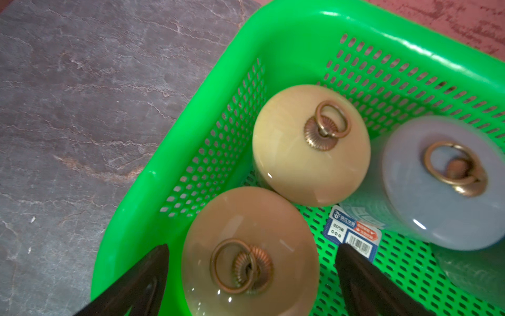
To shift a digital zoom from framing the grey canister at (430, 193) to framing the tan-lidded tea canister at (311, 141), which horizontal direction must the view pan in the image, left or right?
left
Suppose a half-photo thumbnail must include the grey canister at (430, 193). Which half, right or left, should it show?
right
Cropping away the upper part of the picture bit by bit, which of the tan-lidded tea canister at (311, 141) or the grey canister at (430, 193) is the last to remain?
the grey canister
